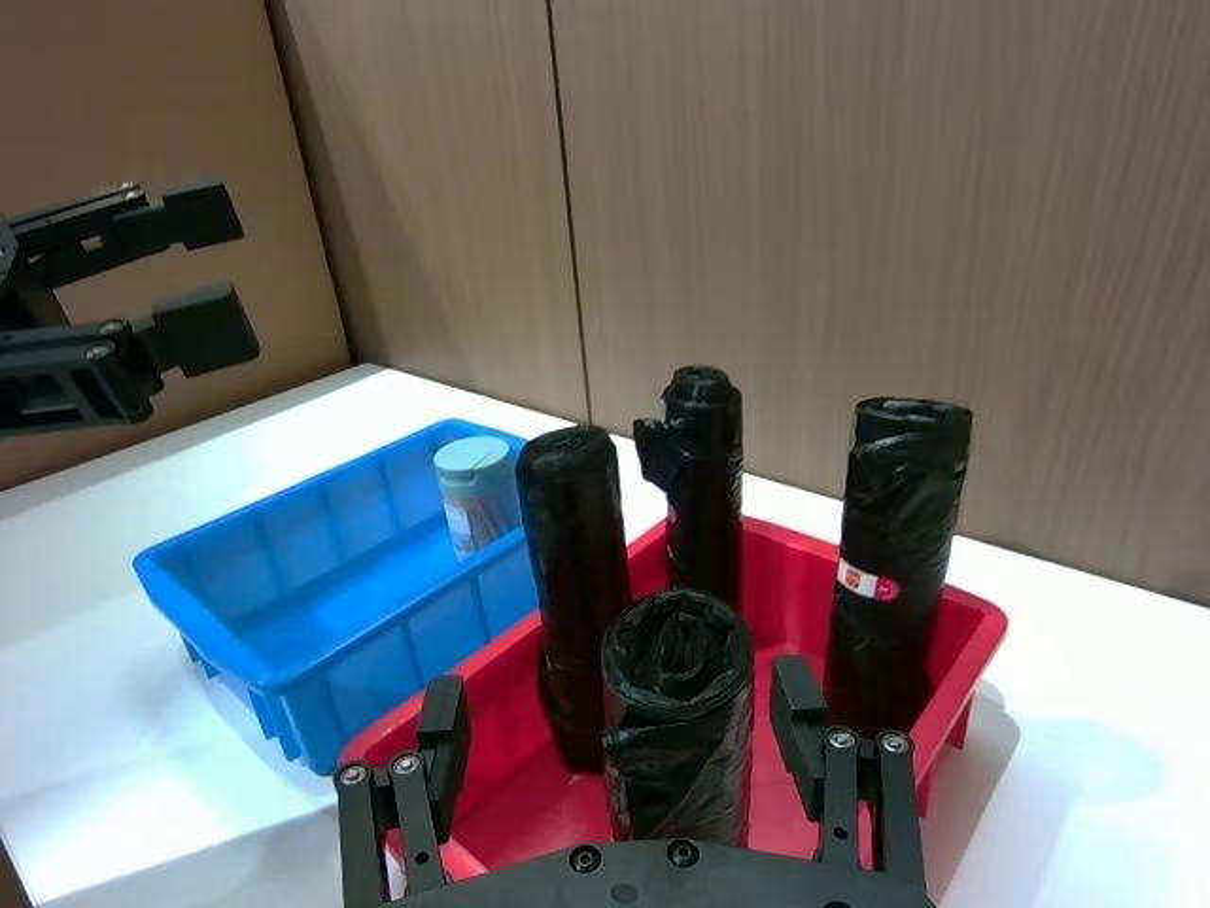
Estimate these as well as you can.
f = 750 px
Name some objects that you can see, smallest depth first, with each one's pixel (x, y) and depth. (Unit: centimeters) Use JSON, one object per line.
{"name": "black plastic bag roll", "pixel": [677, 666], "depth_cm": 18.7}
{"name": "black plastic bag roll", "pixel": [568, 479], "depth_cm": 28.7}
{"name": "black plastic bag roll", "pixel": [908, 458], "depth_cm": 28.9}
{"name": "red plastic bin", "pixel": [518, 803], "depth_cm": 33.9}
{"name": "black plastic bag roll", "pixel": [694, 454], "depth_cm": 35.6}
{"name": "blue plastic bin", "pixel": [326, 602], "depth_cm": 48.9}

